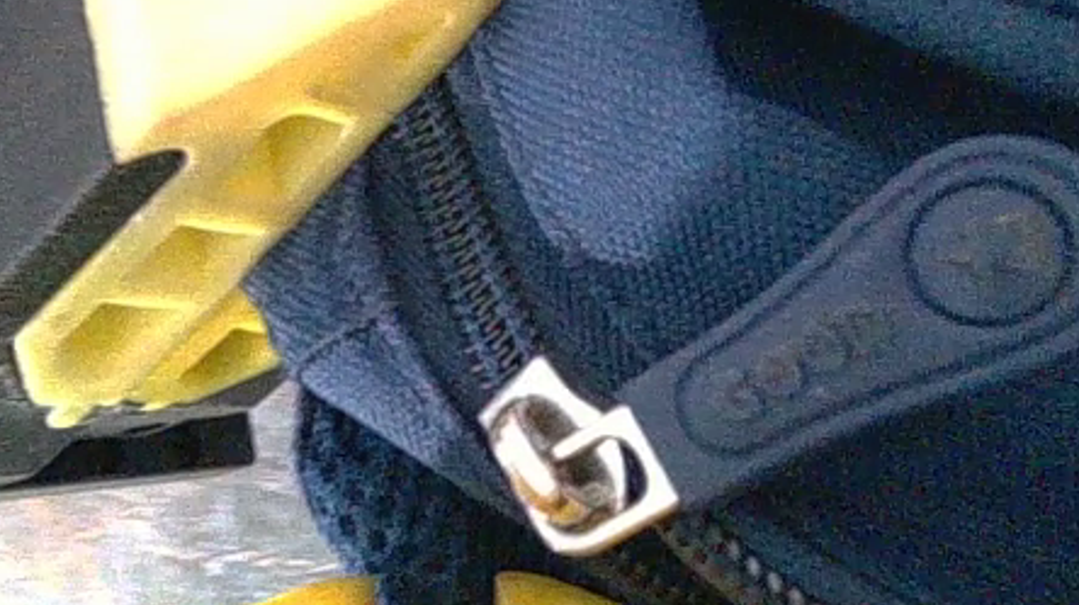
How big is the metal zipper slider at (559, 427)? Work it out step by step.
Real size ≈ 1.5 cm
Edges: (525, 367), (621, 537)
Size in pixels = sqrt((621 - 525)^2 + (537 - 367)^2) = 195 px
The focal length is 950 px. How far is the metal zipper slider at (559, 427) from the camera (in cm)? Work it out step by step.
Distance from the camera = focal length * real size / size in pixels = 950 * 1.5 / 195 = 7.3 cm
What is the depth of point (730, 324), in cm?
6.7
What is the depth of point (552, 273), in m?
0.078
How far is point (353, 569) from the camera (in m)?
0.097
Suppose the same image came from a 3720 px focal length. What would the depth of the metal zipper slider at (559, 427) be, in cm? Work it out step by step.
Distance from the camera = focal length * real size / size in pixels = 3720 * 1.5 / 195 = 28.6 cm
